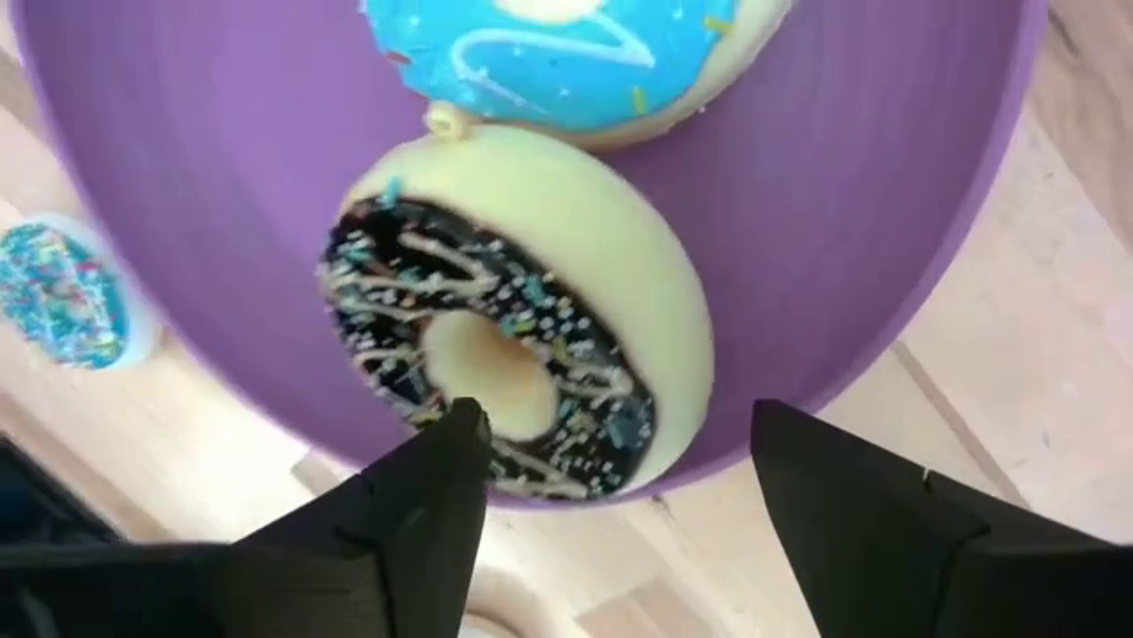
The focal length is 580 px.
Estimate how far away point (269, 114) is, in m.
0.137
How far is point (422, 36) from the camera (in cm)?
9.4
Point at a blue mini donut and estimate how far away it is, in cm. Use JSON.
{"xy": [579, 77], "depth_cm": 9.1}
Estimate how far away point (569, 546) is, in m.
0.177
